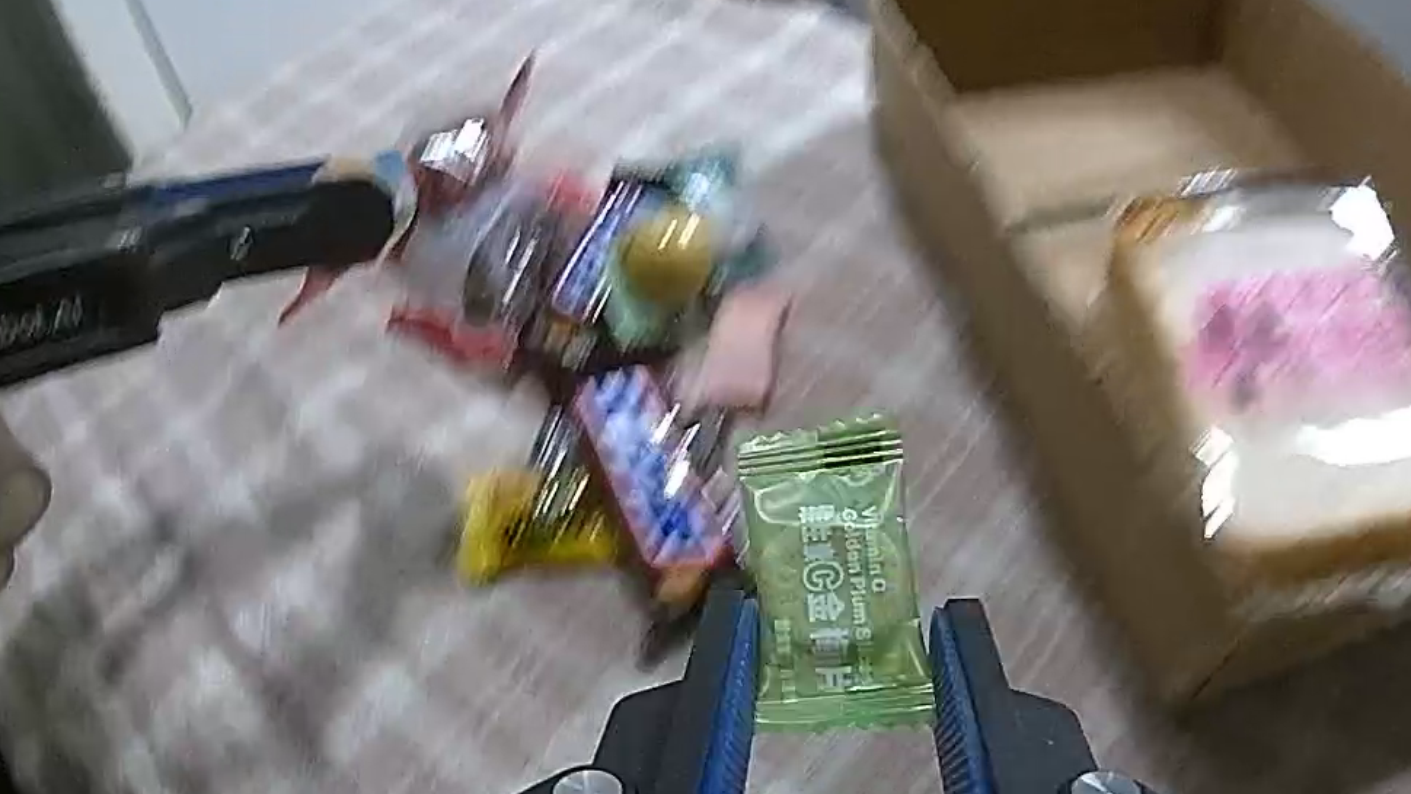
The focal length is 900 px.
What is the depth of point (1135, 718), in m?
0.195
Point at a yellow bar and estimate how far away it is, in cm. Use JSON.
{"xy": [527, 525], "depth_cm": 22.2}
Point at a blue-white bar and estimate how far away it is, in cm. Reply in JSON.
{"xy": [653, 478], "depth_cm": 21.1}
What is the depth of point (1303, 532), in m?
0.179
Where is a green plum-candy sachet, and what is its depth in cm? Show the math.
Position in the image: (830, 589)
Edges: (816, 428), (846, 729)
Span in pixels = √((846 - 816)² + (729 - 428)²) = 302 px
True span ≈ 4.3 cm
Distance from the camera = focal length × true span / span in pixels = 900 × 4.3 / 302 = 12.8 cm
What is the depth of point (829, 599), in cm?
12.2
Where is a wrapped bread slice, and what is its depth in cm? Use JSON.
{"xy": [1324, 363], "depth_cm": 20.2}
